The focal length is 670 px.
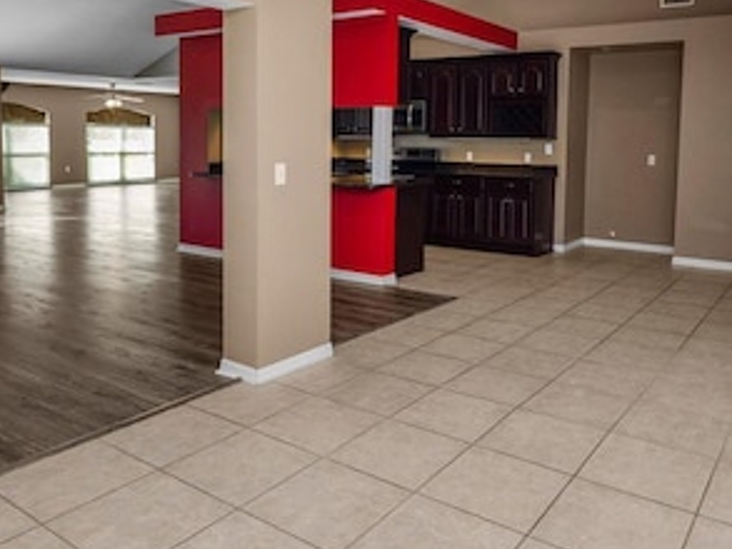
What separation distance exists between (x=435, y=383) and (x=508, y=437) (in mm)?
752

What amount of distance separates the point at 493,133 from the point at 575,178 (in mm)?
1132

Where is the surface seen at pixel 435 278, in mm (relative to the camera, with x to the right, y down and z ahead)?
(697, 6, 6503)

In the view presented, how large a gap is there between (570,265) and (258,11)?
4677 millimetres

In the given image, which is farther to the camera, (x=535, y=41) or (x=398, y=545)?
(x=535, y=41)

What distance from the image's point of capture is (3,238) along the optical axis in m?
9.05

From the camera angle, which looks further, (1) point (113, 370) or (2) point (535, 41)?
(2) point (535, 41)

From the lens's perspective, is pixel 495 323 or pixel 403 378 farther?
pixel 495 323

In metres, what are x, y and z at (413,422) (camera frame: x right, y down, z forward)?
(0.24, 0.70, 3.35)

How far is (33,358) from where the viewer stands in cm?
435

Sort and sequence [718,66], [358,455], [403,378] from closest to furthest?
[358,455] → [403,378] → [718,66]

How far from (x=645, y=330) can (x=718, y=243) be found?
9.12 ft

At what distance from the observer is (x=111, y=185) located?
659 inches

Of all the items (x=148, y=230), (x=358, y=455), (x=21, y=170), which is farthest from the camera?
(x=21, y=170)

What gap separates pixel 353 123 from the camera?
281 inches

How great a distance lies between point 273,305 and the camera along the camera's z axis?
12.9 feet

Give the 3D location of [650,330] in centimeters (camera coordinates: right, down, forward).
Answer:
(206, 39, 476)

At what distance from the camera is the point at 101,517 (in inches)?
104

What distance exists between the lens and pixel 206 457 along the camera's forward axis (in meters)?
3.06

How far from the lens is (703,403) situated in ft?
11.5

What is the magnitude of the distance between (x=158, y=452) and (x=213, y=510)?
579 millimetres

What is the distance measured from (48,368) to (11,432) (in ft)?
2.91

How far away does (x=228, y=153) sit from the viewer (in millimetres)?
3779
